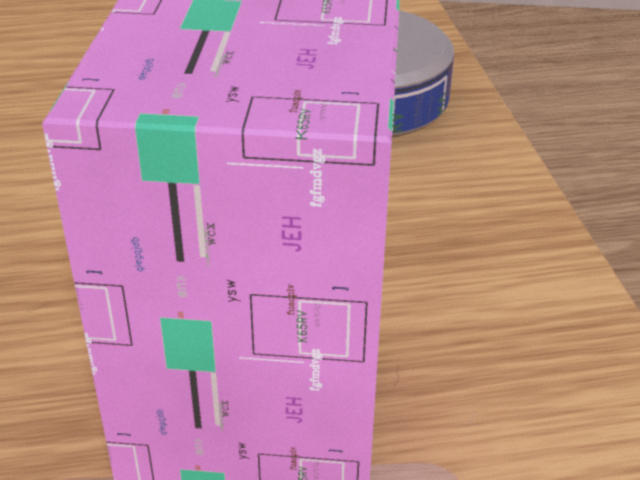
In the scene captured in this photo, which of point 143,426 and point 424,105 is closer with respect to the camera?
point 143,426

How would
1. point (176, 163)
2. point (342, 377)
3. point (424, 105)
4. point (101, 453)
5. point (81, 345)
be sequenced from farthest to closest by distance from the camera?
1. point (424, 105)
2. point (81, 345)
3. point (101, 453)
4. point (342, 377)
5. point (176, 163)

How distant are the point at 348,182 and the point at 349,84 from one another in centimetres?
2.2

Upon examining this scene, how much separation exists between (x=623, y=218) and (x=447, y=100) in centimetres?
147.0

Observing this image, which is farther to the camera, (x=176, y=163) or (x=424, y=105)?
(x=424, y=105)

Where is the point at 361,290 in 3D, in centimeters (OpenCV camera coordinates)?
(0.9, 1.0, 19.6)

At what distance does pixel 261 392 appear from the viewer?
8.57 inches

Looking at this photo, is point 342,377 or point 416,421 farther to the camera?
point 416,421

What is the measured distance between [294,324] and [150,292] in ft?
0.10

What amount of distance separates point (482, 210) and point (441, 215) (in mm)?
19

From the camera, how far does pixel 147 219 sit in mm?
189

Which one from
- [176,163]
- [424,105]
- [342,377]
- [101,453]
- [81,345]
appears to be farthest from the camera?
[424,105]

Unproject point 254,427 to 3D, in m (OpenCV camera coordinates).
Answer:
(-0.016, 0.045, 0.225)

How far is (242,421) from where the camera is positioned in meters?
0.23

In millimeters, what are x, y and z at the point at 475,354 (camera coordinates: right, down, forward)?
(58, 43, 352)

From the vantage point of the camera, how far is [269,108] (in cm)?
18.1

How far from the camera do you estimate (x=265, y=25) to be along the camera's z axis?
209mm

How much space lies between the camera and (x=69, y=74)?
0.52 m

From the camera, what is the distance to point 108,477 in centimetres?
30.4

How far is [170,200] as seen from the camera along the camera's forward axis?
186mm

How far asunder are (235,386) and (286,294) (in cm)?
3.2

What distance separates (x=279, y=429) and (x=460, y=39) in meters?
0.38

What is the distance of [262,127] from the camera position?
0.17 m
